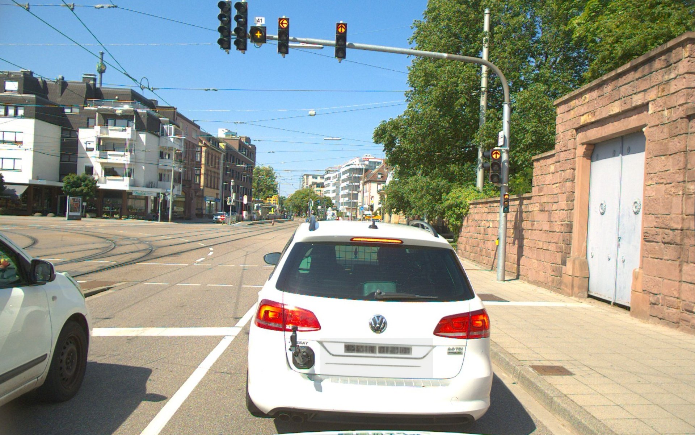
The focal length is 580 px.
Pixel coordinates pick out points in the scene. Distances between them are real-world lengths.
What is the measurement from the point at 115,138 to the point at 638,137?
67080 mm

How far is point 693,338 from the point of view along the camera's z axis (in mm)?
7258

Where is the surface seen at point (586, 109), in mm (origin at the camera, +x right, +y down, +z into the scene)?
(4520, -1931, 11308)

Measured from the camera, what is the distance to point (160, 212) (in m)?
69.5

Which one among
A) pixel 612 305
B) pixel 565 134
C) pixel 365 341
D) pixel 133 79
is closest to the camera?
pixel 365 341

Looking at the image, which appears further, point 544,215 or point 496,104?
point 496,104

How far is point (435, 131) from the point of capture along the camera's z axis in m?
26.0

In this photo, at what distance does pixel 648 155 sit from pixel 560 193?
11.3ft

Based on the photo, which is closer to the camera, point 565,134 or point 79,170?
point 565,134

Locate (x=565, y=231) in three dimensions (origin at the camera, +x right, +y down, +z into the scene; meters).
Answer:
(4.41, 0.35, 12.14)

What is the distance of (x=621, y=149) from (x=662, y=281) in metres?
2.85

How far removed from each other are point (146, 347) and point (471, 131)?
2237 centimetres

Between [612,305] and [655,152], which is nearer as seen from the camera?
[655,152]

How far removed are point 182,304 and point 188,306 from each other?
0.26 metres

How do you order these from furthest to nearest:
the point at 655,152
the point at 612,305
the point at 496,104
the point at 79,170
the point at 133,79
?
1. the point at 79,170
2. the point at 496,104
3. the point at 133,79
4. the point at 612,305
5. the point at 655,152

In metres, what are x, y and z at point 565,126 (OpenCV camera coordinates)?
(4.49, -1.77, 12.36)

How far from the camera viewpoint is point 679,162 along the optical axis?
26.8ft

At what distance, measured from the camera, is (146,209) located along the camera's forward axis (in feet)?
235

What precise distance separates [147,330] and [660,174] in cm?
749

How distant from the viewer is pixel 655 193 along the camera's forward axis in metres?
8.71

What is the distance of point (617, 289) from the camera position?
1035cm

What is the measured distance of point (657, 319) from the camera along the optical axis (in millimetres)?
8478

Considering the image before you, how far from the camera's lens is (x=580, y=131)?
11772mm
